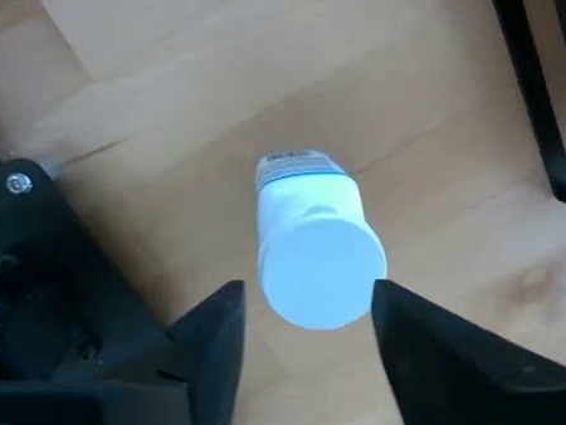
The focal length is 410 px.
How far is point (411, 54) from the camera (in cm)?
18.4
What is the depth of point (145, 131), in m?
0.193
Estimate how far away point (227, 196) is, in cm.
20.7
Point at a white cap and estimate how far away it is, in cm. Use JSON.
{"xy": [321, 259], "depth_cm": 12.3}
